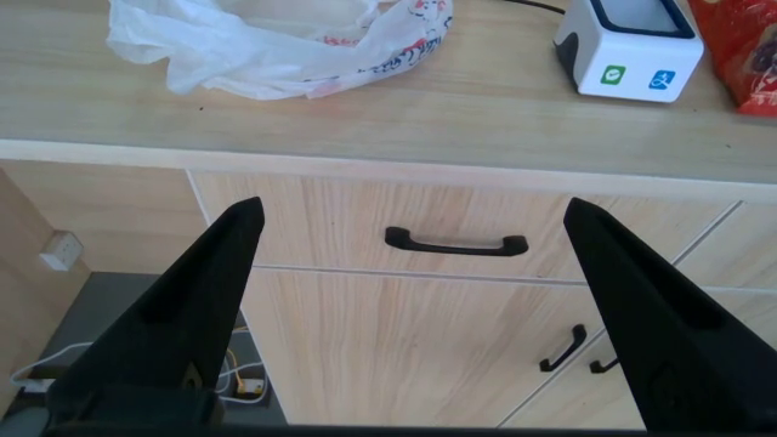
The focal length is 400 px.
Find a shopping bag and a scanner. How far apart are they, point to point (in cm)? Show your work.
Shopping bag: at (291, 44), depth ~ 28.1 cm
Scanner: at (629, 49), depth ~ 35.1 cm
Difference in the image plane ~ 28.2 cm
Depth difference = 35.1 - 28.1 = 7.0 cm
Straight-line distance = sqrt(difference in the image plane**2 + depth difference**2) = sqrt(28.2**2 + 7.0**2) = 29.1 cm
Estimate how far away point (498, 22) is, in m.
0.480
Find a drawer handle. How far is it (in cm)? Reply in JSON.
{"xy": [457, 250], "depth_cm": 35.4}
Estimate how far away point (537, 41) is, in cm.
44.8
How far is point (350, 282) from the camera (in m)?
0.421
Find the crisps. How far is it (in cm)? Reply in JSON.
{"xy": [747, 49], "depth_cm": 39.4}
